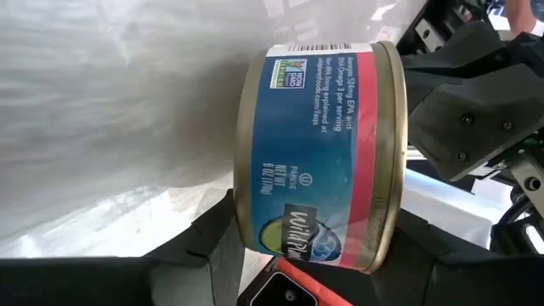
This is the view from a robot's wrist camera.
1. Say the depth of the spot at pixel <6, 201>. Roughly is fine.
6 centimetres
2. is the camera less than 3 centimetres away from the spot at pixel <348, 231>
no
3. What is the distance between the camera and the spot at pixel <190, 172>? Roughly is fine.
10 centimetres
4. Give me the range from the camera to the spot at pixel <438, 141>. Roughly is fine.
14 centimetres
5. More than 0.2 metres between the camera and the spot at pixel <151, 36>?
no
